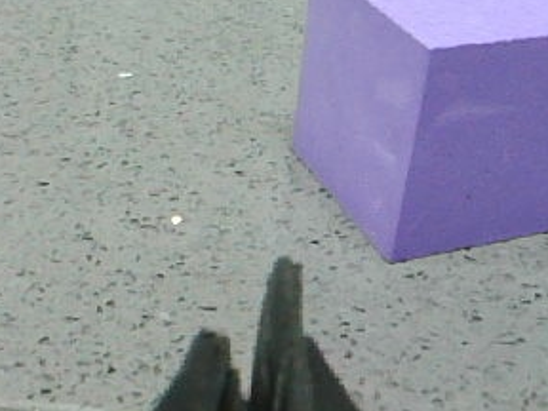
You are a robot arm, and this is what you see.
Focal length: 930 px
Find which of the point at (x=451, y=208) and the point at (x=221, y=162) lies farther from the camera. point at (x=221, y=162)
Find which of the point at (x=215, y=82) and the purple cube at (x=453, y=90) lies farther from the camera. point at (x=215, y=82)
Find which of the point at (x=524, y=396) and the point at (x=545, y=130) lies farther from the camera. point at (x=545, y=130)
